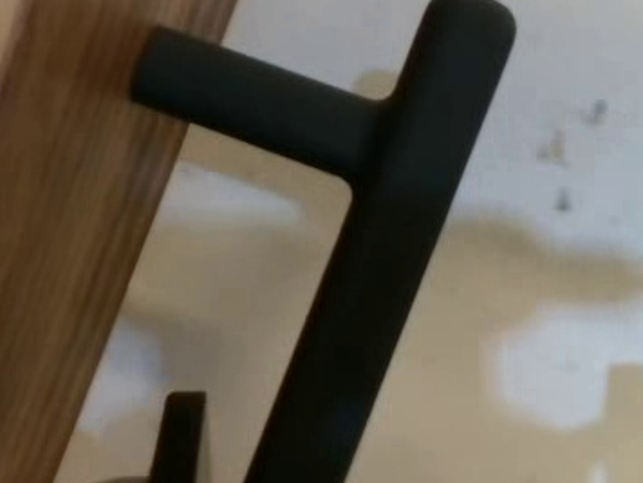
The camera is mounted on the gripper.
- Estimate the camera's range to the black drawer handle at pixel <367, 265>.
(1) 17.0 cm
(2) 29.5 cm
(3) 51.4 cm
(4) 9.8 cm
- (1)
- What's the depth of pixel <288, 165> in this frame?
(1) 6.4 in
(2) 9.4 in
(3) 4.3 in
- (2)
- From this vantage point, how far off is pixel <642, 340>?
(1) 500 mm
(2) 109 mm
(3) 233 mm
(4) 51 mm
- (3)
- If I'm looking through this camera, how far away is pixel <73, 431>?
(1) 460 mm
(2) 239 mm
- (2)
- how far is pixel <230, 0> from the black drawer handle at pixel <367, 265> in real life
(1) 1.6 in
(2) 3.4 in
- (2)
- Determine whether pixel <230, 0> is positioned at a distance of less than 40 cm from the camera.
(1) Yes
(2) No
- (1)
